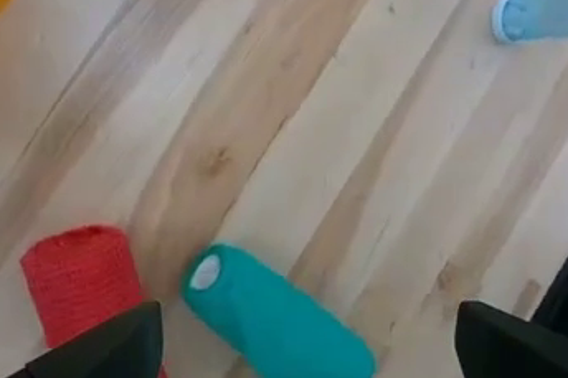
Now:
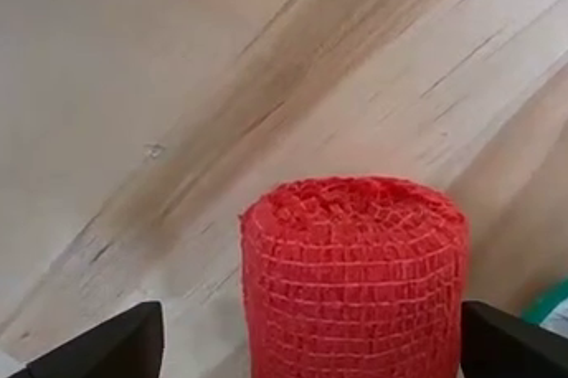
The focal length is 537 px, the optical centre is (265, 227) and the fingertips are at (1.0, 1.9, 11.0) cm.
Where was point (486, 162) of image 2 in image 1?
[142, 206]
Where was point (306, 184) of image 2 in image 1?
[50, 238]
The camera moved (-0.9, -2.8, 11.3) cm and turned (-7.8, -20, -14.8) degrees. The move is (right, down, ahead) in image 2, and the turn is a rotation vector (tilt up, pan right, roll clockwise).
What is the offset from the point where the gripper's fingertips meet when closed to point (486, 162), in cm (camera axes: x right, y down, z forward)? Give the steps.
In image 1: (142, 206)
Lens distortion: small
With the camera's turn undone = (142, 206) rotated by (7.8, 20, 14.8) degrees = (349, 126)
Disparity in x = 349 - 486 = -137 px
Pixels from centre = 349 - 265 = 84 px
Depth = (focal length * move right - pixels from centre * move ahead) / disparity = (537 * (-0.9) - 84 * 11.3) / (-137) = (-483.3 - 949.2) / (-137) = -1432.5 / (-137) = 10.5 cm
Right of the camera = (x - centre x) * depth / focal length = (486 - 265) * 10.5 / 537 = 4.3 cm
Down from the camera = (y - centre y) * depth / focal length = (162 - 227) * 10.5 / 537 = -1.3 cm
Offset = (right, down, depth) - fingertips = (4.3, -1.3, 10.5) - (1.0, 1.9, 11.0) = (3.3, -3.2, -0.5) cm
Between the fingers? no
